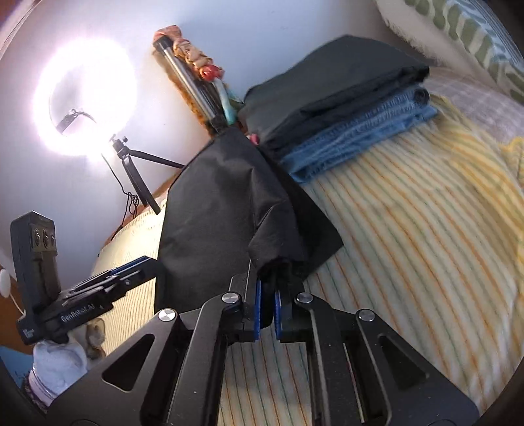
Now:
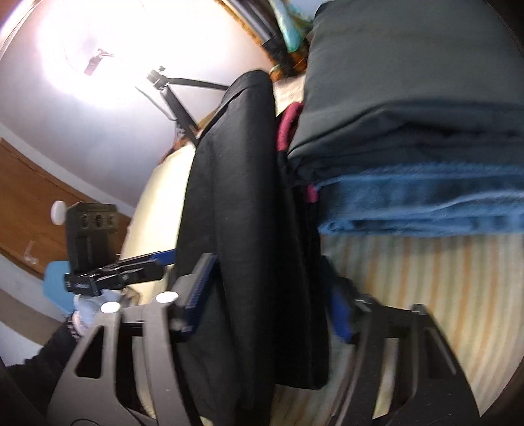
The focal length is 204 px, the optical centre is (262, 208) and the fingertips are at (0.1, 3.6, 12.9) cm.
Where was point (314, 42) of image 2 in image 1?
[250, 112]
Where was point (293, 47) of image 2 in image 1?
[231, 121]
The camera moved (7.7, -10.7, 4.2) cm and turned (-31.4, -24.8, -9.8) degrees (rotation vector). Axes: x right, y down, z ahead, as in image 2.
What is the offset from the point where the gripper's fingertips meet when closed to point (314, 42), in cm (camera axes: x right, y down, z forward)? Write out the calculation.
In image 1: (250, 112)
Lens distortion: too large to triangulate
Depth by eye ~ 14.7 cm
Right of the camera ~ 5.2 cm
Down from the camera ~ -16.5 cm
Offset = (right, down, depth) - fingertips = (5.2, -16.5, 14.7) - (0.1, 3.6, 12.9) = (5.1, -20.1, 1.8) cm
Would closing now pinch that exact spot? no
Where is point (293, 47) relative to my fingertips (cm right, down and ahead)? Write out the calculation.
In image 1: (231, 121)
Lens distortion: too large to triangulate
Depth by eye ~ 20.8 cm
Right of the camera ~ 4.2 cm
Down from the camera ~ -21.7 cm
Offset = (right, down, depth) - fingertips = (4.2, -21.7, 20.8) - (0.1, 3.6, 12.9) = (4.1, -25.3, 7.9) cm
Would closing now pinch that exact spot? no
